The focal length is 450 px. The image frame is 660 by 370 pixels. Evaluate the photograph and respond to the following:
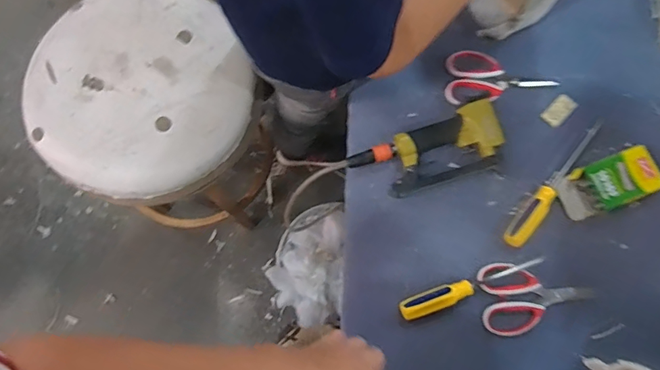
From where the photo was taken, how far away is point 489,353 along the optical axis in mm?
711

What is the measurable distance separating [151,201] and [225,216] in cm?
38.2

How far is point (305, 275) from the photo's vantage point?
114.3 centimetres

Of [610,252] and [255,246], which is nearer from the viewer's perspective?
[610,252]

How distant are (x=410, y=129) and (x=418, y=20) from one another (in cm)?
33.6

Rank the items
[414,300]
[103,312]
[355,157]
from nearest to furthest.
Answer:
[414,300] < [355,157] < [103,312]

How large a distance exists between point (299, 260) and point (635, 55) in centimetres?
84.7

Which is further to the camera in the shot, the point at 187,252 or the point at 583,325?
the point at 187,252

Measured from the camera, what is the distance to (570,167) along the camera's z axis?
0.78 m

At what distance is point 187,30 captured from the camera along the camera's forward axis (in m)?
0.91

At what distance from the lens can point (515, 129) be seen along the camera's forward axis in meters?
0.80

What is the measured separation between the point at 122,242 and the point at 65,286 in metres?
0.23

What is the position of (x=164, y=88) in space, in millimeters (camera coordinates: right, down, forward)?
(-317, -185, 868)

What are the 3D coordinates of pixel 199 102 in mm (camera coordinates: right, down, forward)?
(-253, -159, 875)

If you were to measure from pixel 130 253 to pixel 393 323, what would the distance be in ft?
3.77

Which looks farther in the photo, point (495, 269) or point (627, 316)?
point (627, 316)

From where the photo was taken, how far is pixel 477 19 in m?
0.81

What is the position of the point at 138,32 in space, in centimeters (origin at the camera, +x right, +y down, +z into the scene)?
(-38.5, -30.6, 90.7)

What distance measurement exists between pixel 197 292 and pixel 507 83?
118.4 cm

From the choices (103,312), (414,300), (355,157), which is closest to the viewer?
(414,300)

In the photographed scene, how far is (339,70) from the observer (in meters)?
0.40

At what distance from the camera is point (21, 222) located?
1.61 meters

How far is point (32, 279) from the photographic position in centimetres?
153.9
